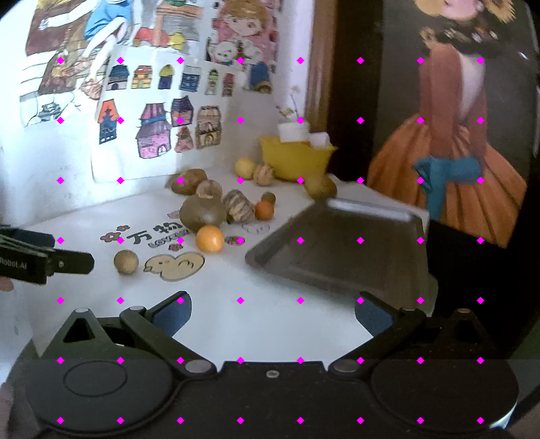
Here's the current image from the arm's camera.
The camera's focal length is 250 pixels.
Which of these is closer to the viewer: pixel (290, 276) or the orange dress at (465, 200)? Pixel (290, 276)
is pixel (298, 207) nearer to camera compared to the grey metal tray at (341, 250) No
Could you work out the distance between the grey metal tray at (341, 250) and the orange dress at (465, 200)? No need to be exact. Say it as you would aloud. Twenty-six inches
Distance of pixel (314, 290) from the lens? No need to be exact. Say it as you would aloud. Ten inches
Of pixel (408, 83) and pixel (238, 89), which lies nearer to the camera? Pixel (238, 89)
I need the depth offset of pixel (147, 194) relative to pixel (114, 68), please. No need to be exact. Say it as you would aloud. Seven inches
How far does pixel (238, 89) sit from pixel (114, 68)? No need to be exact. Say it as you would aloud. Thirteen inches
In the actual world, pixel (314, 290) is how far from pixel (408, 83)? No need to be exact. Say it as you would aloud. Thirty-two inches
